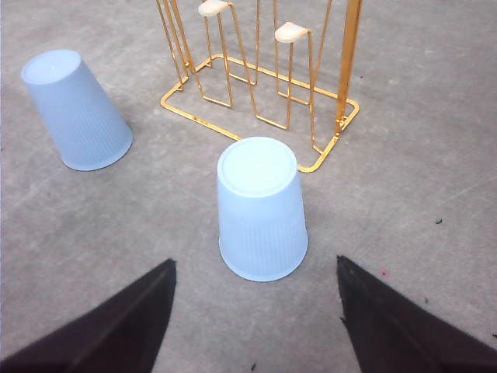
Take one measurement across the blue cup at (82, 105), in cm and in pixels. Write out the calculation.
True size ≈ 6.7 cm
Edge pixels: (45, 124), (105, 94)
Apparent size = √((105 − 45)² + (124 − 94)²) = 67 px
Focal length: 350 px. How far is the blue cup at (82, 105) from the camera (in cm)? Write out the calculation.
Distance = focal length × true size / apparent size = 350 × 6.7 / 67 = 35.0 cm
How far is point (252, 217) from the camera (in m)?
0.246
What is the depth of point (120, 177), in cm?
39.0
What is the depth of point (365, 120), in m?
0.417
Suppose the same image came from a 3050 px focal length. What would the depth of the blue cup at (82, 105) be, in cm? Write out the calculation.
Distance = focal length × true size / apparent size = 3050 × 6.7 / 67 = 305.0 cm
